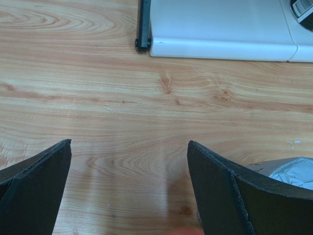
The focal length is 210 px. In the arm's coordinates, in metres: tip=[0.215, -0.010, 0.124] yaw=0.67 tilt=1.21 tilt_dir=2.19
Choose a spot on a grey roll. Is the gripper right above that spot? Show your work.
Grey roll: pixel (305, 172)
Going straight down, the gripper lands at: (117, 166)
Offset right in the picture ~ 0.145 m
Offset up in the picture ~ -0.014 m
Picture right, in the arm's axes = (cos(yaw), sin(yaw)) = (cos(0.67), sin(0.67)) = (0.784, 0.621)
Picture up, in the arm's axes = (-sin(yaw), cos(yaw)) = (-0.621, 0.784)
Move = offset right * picture right + offset up * picture up = 0.145 * (0.784, 0.621) + (-0.014) * (-0.621, 0.784) = (0.122, 0.079) m
Target = tip + move = (0.215, -0.010) + (0.122, 0.079) = (0.337, 0.069) m
Distance to move = sqrt(0.122**2 + 0.079**2) = 0.145 m
Lined up (within 0.02 m)? 0.145 >= 0.02, so no
